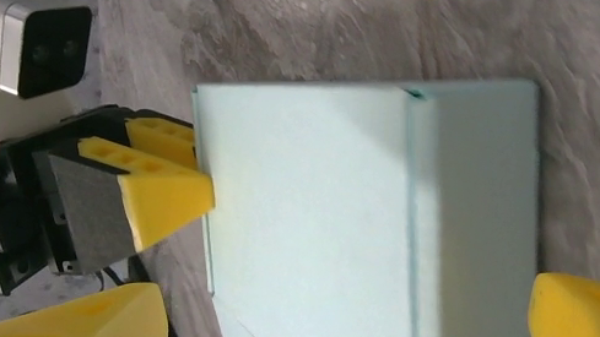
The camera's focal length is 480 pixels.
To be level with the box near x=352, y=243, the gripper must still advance 3.2 cm.
